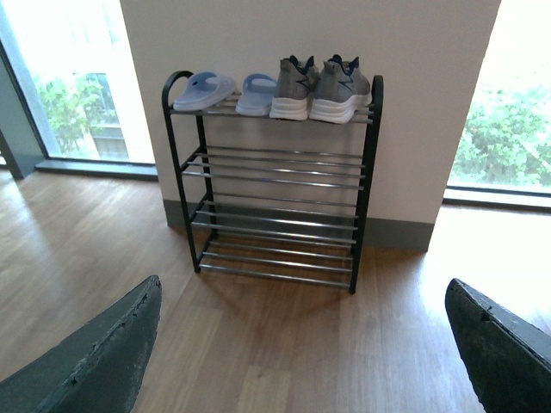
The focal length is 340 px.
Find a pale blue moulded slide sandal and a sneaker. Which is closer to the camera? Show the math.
Pale blue moulded slide sandal: at (207, 88), depth ~ 85.7 cm
Sneaker: at (343, 90), depth ~ 70.4 cm
Depths: 70.4 < 85.7
Answer: sneaker
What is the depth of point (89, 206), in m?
1.46
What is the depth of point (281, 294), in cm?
99.5
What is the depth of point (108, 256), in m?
1.19
